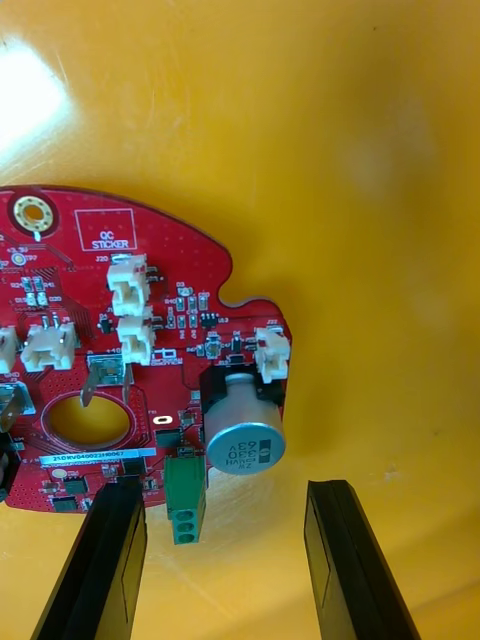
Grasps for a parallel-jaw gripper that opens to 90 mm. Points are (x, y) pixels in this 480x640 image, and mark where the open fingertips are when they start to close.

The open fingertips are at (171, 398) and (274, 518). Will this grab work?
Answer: No

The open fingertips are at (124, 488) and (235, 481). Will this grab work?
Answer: Yes

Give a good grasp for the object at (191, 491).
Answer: [[119, 493], [241, 484]]

